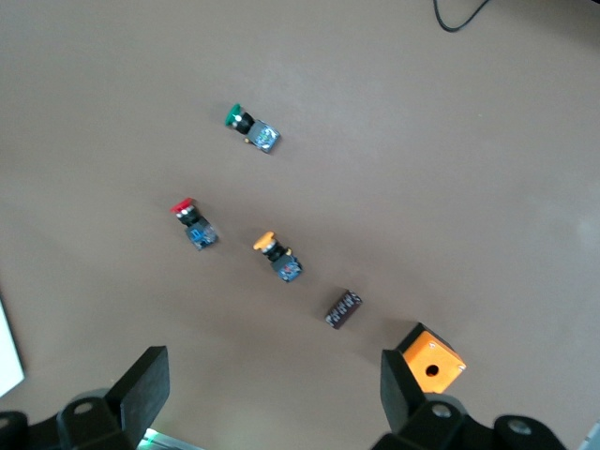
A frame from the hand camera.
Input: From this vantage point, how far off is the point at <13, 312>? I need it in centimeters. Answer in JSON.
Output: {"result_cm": 62.6}
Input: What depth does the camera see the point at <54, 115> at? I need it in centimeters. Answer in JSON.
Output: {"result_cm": 55.9}
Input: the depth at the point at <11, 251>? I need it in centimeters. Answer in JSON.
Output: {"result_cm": 60.4}
